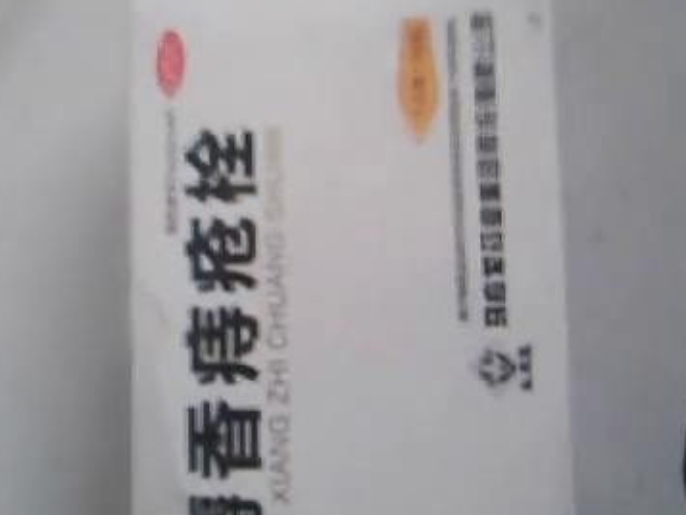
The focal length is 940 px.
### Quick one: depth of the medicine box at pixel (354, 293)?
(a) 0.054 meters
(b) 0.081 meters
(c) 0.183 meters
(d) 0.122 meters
(d) 0.122 meters

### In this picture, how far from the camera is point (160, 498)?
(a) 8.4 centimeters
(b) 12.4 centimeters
(b) 12.4 centimeters

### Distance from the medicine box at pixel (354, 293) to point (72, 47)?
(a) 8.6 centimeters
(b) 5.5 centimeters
(a) 8.6 centimeters

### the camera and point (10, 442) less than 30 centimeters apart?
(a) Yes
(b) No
(a) Yes

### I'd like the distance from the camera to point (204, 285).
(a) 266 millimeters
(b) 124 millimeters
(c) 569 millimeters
(b) 124 millimeters

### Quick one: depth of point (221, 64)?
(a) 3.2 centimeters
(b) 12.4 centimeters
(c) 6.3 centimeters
(b) 12.4 centimeters

